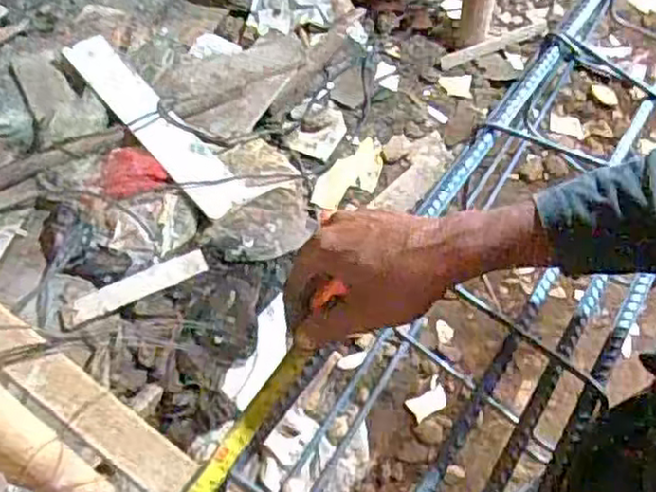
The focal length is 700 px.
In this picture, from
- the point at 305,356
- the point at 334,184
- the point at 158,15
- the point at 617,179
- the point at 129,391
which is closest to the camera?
the point at 617,179

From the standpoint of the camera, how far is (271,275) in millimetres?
1388

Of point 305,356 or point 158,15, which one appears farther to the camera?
point 158,15

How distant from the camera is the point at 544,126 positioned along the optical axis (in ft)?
5.248

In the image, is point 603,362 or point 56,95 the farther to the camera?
point 56,95

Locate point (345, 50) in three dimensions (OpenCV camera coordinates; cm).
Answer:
(4.5, -49.8, 173.0)

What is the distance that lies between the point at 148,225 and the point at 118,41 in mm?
567

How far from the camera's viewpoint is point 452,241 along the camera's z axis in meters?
0.445

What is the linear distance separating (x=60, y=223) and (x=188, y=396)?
1.370 ft

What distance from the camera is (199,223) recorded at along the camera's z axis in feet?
4.725

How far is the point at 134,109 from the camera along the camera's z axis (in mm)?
1573

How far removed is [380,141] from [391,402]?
1.953ft

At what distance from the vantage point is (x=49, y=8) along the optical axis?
191.5 cm

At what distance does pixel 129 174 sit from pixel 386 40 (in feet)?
2.418

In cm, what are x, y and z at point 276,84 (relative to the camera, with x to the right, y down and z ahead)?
(-12.4, -39.2, 167.1)

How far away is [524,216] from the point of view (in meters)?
0.442

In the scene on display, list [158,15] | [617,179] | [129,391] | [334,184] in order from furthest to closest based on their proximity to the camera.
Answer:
1. [158,15]
2. [334,184]
3. [129,391]
4. [617,179]

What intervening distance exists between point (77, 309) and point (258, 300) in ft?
1.077

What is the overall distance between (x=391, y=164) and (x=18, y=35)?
3.443ft

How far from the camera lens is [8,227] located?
1.407m

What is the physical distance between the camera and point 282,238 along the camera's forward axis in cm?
143.0

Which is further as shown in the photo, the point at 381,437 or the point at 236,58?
the point at 236,58

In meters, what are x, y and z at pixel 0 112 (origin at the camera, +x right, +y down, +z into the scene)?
(-0.720, -0.301, 1.577)
